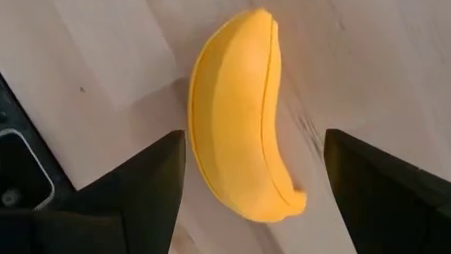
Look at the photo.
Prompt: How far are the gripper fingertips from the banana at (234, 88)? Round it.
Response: 2 cm

